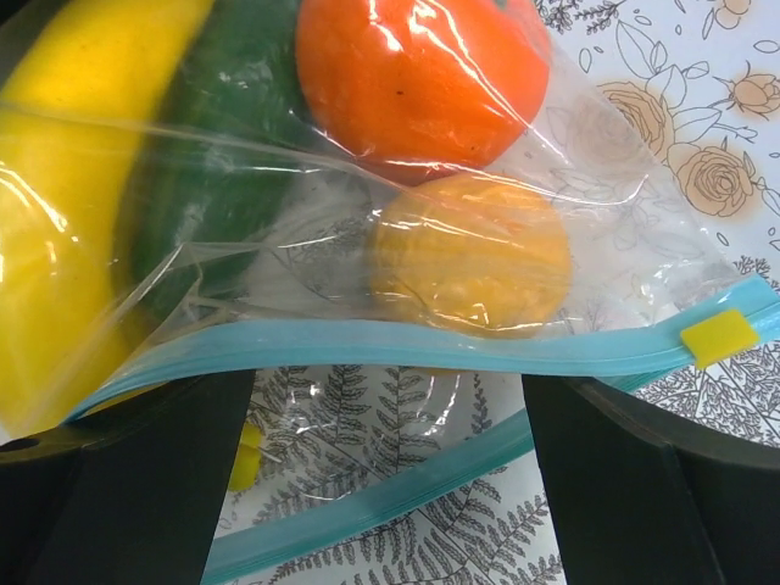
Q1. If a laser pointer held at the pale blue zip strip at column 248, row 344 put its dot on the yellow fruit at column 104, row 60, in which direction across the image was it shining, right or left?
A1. Left.

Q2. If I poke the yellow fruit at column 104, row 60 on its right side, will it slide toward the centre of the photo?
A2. No.

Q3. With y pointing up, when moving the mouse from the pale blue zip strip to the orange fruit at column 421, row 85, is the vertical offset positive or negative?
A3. Positive.

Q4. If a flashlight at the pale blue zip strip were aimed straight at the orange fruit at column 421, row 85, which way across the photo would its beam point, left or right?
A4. Right.

